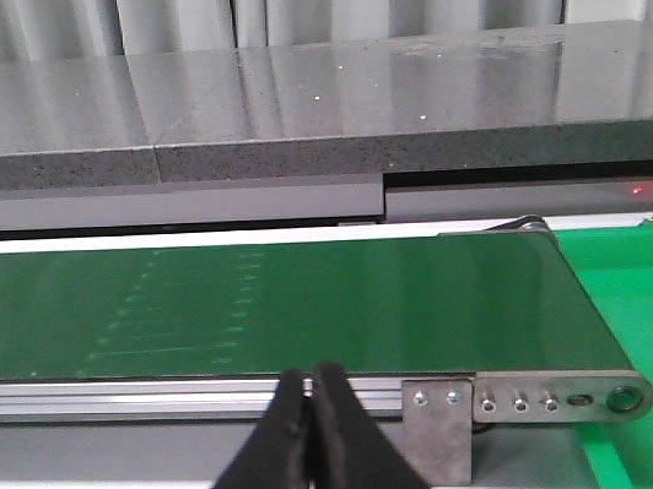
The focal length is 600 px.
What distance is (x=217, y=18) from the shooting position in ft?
3.035

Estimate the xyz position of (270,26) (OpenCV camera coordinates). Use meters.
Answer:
(-0.086, -0.334, 0.925)

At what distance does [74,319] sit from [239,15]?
0.710 meters

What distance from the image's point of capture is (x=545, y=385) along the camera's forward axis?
0.263 m

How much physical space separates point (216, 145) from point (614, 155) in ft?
1.087

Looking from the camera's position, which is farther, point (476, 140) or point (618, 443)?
point (476, 140)

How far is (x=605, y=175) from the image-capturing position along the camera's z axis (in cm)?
52.3

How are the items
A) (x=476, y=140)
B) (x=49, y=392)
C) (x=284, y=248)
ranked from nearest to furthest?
(x=49, y=392), (x=284, y=248), (x=476, y=140)

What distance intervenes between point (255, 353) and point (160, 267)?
0.385 feet

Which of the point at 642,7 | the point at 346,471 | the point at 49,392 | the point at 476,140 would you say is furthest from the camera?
the point at 642,7

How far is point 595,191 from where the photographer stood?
0.522 meters

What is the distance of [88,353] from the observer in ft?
1.001

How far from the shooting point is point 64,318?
33.6 centimetres

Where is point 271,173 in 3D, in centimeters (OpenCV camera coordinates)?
(-4.8, -6.3, 52.9)

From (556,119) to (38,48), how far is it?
80.8cm

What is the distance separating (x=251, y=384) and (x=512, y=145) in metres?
0.327

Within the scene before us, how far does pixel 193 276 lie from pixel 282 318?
78 mm

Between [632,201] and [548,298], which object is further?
[632,201]

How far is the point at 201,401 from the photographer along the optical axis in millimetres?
288

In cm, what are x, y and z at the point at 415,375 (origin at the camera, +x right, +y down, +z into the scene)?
(4.0, 5.9, 27.2)

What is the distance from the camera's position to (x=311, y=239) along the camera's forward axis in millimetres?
535

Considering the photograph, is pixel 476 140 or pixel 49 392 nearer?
pixel 49 392

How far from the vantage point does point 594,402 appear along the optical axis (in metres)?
0.263
